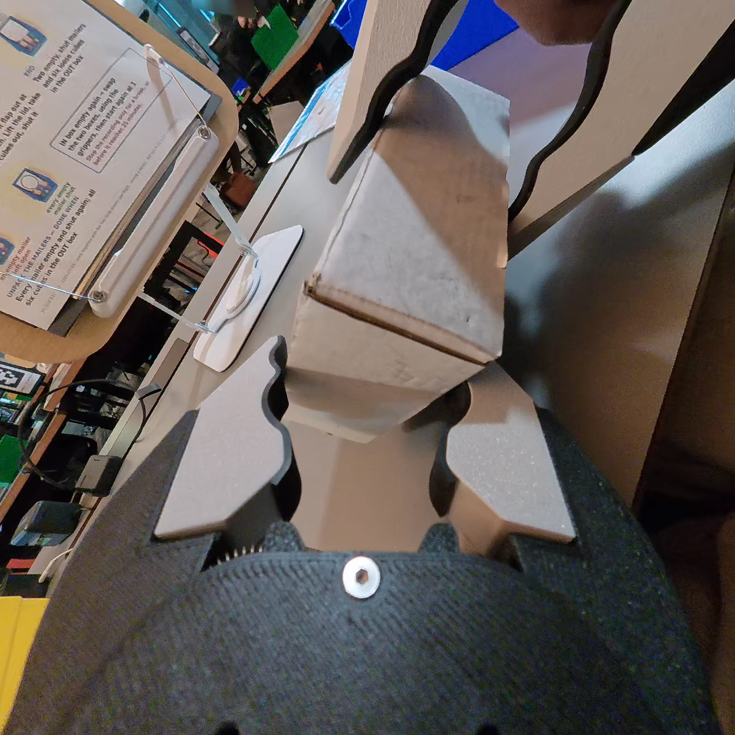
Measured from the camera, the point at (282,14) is 78.8 inches away.
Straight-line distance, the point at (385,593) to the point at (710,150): 8.8 inches.
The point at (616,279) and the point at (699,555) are 6.5 inches apart.
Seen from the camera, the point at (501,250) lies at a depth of 3.8 inches.
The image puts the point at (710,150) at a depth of 5.5 inches.
